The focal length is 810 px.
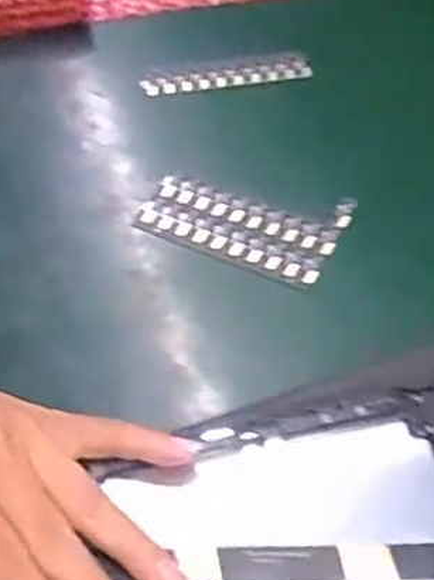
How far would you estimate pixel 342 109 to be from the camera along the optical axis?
1.906 ft

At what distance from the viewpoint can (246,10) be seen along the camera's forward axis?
52.4cm

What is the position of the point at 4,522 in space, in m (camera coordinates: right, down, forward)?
(-0.072, 0.079, 0.274)

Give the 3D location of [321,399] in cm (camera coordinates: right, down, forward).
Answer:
(4.4, 4.6, 33.5)

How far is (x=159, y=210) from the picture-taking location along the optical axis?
0.420m

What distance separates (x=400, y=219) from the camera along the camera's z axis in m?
0.614

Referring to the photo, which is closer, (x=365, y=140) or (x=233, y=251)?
(x=233, y=251)

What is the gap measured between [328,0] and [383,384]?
292mm

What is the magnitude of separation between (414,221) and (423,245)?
20mm

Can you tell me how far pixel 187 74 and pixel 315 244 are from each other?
14.6 centimetres

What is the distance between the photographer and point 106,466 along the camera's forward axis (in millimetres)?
321

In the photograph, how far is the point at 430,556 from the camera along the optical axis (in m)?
0.291

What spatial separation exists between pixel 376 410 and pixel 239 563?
0.278 feet

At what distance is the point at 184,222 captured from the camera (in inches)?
16.30

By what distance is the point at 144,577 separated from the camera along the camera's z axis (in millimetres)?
286

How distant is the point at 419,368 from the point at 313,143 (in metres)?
0.282

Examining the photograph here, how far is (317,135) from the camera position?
0.589 meters

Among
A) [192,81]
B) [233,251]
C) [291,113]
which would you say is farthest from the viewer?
[291,113]

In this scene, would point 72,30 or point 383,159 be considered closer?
point 72,30

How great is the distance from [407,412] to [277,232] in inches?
4.89

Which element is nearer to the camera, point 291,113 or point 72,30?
point 72,30

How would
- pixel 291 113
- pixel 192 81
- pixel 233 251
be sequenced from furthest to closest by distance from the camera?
pixel 291 113 > pixel 192 81 > pixel 233 251

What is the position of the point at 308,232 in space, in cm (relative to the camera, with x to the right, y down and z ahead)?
(4.6, -2.8, 40.6)
